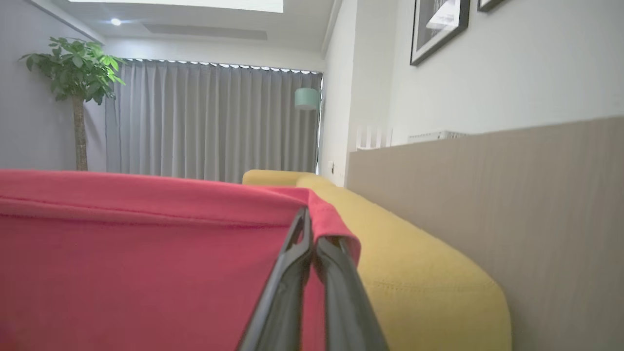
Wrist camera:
| pixel (575, 71) depth estimate | 0.51 metres |
| pixel (270, 82) depth estimate | 3.41 metres |
| pixel (447, 237) depth estimate | 0.57 metres |
| pixel (371, 162) depth estimate | 1.17 metres |
| pixel (242, 172) depth estimate | 3.51 metres |
